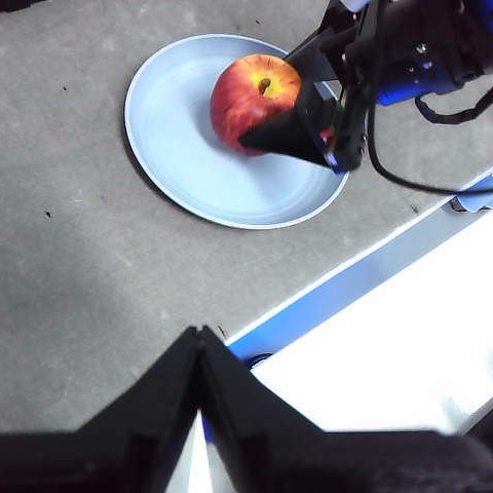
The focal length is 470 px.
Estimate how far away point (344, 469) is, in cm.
5.1
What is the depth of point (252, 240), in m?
0.378
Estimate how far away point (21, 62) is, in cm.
40.4
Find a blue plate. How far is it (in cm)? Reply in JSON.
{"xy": [270, 190], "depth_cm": 39.5}
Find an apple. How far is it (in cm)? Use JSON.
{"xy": [259, 86], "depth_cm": 35.8}
